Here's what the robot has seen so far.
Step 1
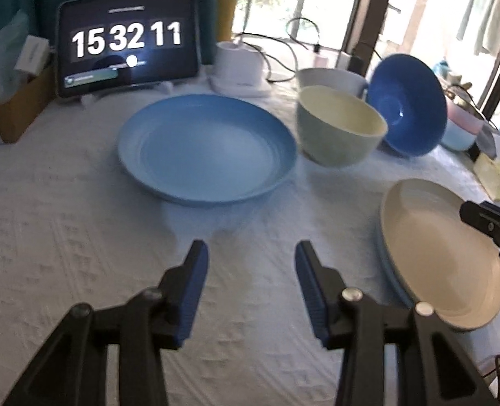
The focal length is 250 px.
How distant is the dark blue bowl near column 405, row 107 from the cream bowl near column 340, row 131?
9.6 in.

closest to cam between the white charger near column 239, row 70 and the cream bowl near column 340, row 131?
The cream bowl.

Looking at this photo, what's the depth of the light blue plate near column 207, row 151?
10.6 in.

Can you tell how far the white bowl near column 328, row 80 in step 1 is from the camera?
12.2 in.

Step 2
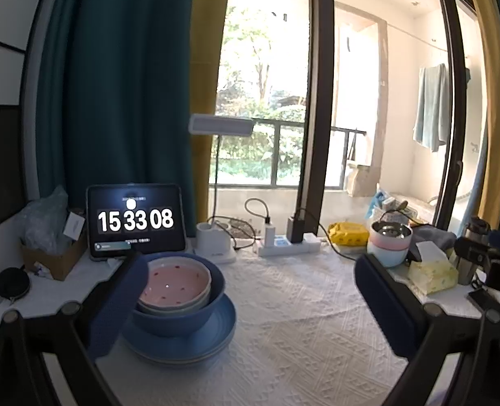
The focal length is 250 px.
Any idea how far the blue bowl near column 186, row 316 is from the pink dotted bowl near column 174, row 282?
4.6 in.

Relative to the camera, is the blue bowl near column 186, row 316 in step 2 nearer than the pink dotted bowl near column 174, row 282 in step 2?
Yes.

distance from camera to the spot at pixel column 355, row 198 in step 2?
94.7 in.

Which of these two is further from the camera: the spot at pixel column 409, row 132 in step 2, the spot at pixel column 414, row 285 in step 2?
The spot at pixel column 409, row 132 in step 2.

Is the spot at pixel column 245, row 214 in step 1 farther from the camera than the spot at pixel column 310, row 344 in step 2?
No.

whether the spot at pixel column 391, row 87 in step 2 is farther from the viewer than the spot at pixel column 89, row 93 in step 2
Yes.

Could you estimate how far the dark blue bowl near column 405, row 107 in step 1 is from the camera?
14.2 in.

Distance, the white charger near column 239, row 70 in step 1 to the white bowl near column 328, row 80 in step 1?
6.2 in.

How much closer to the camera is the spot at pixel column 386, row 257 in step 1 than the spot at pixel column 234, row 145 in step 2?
79.1 in.

